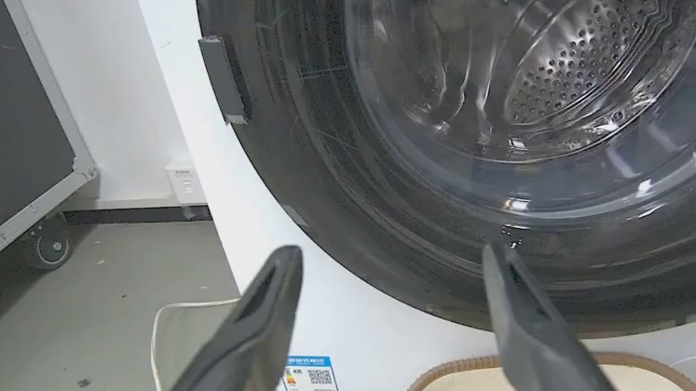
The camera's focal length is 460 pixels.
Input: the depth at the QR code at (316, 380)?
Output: ~547 mm
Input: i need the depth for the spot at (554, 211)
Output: ~378 mm
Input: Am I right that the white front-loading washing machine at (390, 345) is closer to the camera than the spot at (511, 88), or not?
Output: no
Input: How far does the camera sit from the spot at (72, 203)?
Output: ~1239 mm
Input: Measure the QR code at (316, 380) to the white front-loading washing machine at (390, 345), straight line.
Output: ~116 mm
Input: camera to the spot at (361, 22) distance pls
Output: ~352 mm
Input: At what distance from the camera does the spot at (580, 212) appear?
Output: ~369 mm
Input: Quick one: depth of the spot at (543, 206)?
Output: ~385 mm
